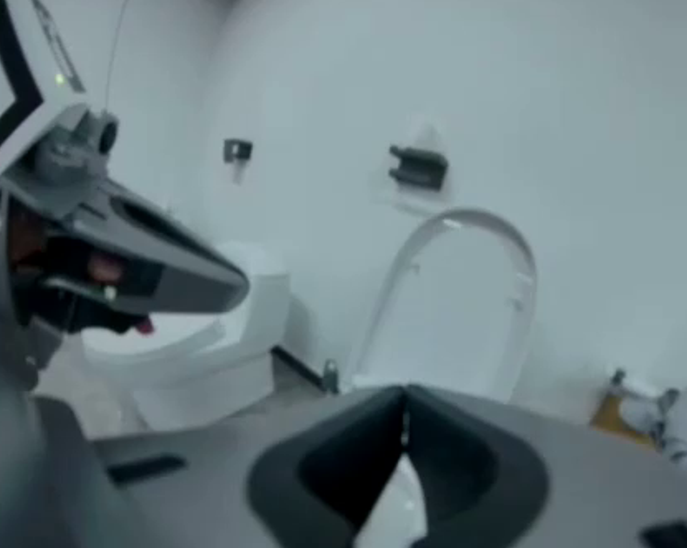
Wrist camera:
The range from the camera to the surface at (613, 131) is 36 cm.
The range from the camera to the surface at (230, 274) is 13 cm.
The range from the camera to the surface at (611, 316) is 43 cm.
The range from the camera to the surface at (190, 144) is 203 cm.
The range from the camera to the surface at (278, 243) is 127 cm.
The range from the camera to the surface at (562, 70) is 41 cm.
